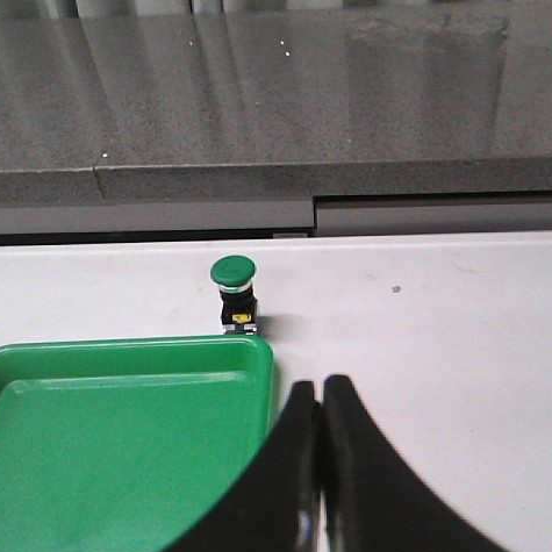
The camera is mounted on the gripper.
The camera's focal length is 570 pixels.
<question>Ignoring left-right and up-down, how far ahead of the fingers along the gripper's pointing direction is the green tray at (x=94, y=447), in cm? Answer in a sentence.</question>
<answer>Depth-wise, along the approach, the green tray at (x=94, y=447) lies in front of the fingers by 26.2 centimeters.</answer>
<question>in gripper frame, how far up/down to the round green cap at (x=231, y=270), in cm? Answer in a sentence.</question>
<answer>The gripper's vertical error to the round green cap at (x=231, y=270), expressed in its own frame, is 10.0 centimeters down.</answer>
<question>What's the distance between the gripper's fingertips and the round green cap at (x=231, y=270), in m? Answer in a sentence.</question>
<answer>From the end effector fingertips to the round green cap at (x=231, y=270) it is 0.370 meters.</answer>
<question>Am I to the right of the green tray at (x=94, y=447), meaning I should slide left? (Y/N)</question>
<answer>Y</answer>
